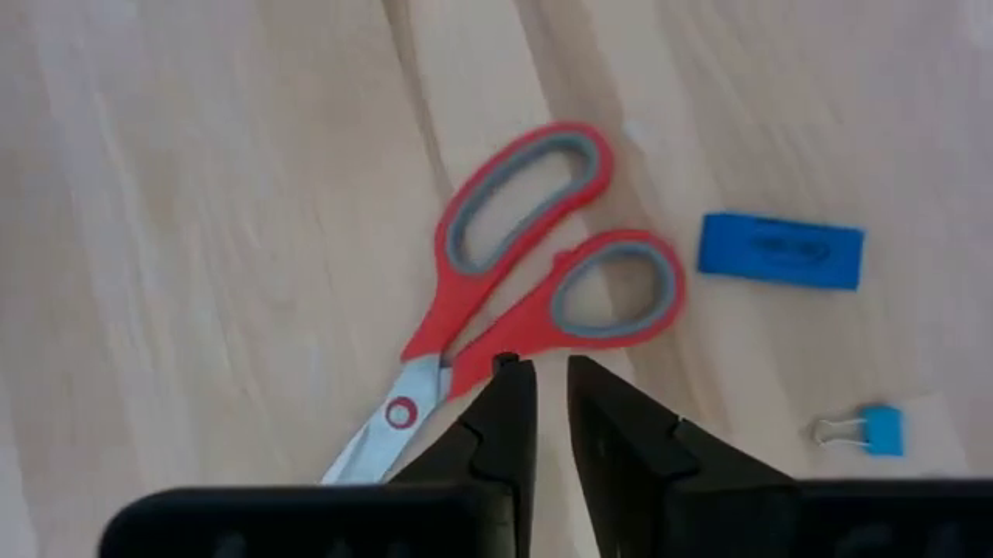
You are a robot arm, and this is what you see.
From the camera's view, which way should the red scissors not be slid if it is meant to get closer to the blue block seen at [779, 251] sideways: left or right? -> left
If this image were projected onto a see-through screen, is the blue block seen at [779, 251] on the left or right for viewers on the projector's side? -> right
